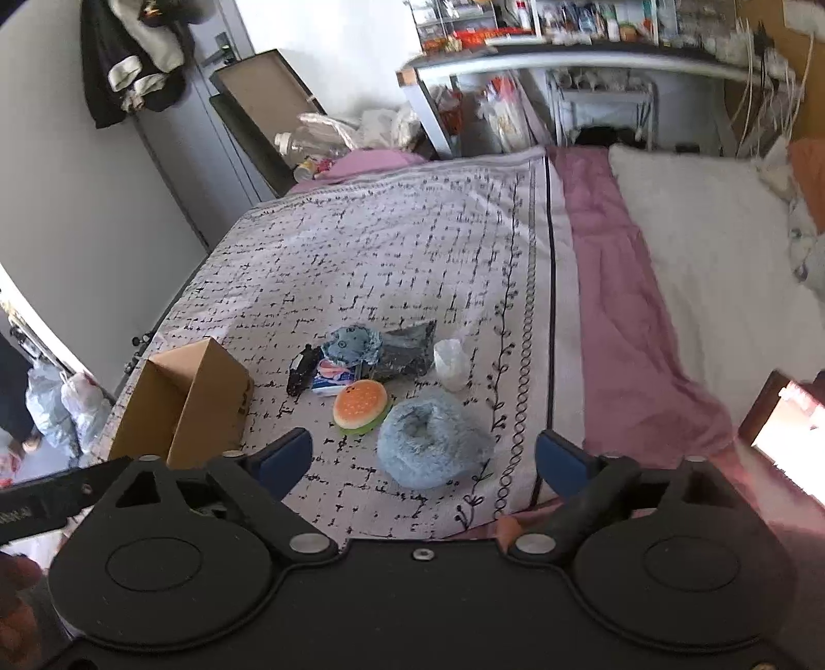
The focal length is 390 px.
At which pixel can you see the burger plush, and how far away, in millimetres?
x=360, y=405, 373mm
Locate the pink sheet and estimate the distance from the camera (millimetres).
x=619, y=310, 381mm
